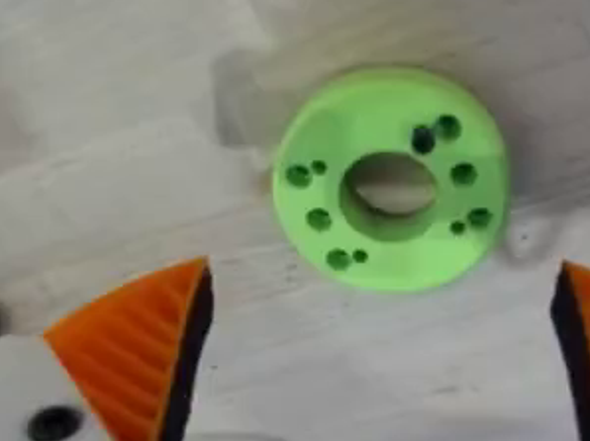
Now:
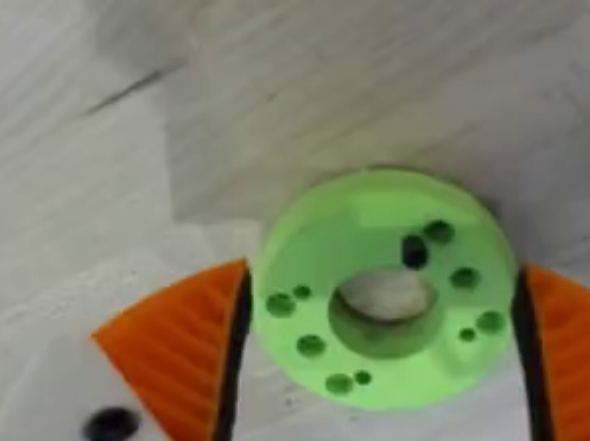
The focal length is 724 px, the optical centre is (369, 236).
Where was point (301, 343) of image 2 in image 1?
[311, 215]
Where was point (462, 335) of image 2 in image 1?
[453, 226]
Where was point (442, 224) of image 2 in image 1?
[452, 119]
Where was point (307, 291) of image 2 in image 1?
[324, 167]
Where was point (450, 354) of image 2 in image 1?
[441, 244]
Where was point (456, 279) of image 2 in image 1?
[456, 173]
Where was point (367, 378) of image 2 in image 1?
[363, 257]
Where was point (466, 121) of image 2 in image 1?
[486, 33]
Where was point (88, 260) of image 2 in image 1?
[133, 118]
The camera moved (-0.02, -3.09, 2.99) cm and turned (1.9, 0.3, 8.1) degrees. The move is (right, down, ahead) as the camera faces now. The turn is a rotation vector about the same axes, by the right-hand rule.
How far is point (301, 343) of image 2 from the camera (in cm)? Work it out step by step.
Match in image 1: (311, 215)
Lens distortion: small
Corrected for the turn = (311, 215) rotated by (-1.9, -0.3, -8.1) degrees = (307, 248)
Parallax in y = 248 - 343 = -95 px
Pixels from centre = 248 - 236 = 12 px
Depth = (focal length × move down - pixels from centre × move ahead) / parallax = (724 × (-3.09) - 12 × 2.99) / (-95) = (-2237.16 - 35.88) / (-95) = -2273.04 / (-95) = 23.9 cm
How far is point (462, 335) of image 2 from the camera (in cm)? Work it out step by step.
Match in image 1: (453, 226)
Lens distortion: small
Corrected for the turn = (453, 226) rotated by (-1.9, -0.3, -8.1) degrees = (449, 238)
Parallax in y = 238 - 335 = -97 px
Pixels from centre = 238 - 236 = 2 px
Depth = (focal length × move down - pixels from centre × move ahead) / parallax = (724 × (-3.09) - 2 × 2.99) / (-97) = (-2237.16 - 5.98) / (-97) = -2243.14 / (-97) = 23.1 cm
